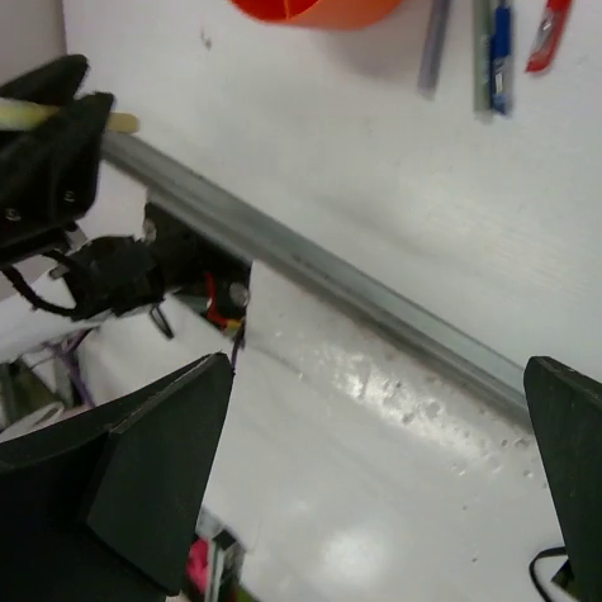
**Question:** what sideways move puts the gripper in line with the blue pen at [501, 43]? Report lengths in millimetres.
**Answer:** 80 mm to the right

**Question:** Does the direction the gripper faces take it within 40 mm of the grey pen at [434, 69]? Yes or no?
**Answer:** no

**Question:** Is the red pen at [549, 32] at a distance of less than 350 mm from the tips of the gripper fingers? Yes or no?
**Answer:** yes

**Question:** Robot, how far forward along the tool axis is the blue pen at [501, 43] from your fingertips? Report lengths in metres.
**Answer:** 0.252 m

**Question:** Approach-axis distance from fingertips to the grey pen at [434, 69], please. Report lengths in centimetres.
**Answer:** 27.7 cm

